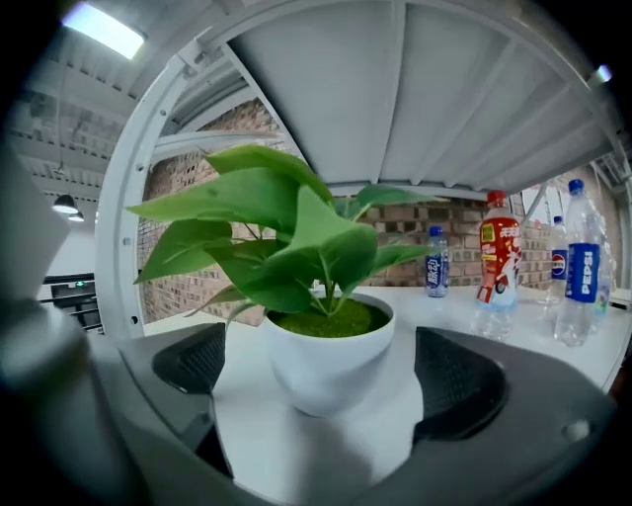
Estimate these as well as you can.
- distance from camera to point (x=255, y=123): 75.8 centimetres.
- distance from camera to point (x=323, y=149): 35.6 centimetres.
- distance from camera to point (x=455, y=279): 50.2 centimetres.
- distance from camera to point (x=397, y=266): 57.2 centimetres.
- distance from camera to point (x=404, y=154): 34.6 centimetres.
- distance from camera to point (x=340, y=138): 31.0 centimetres.
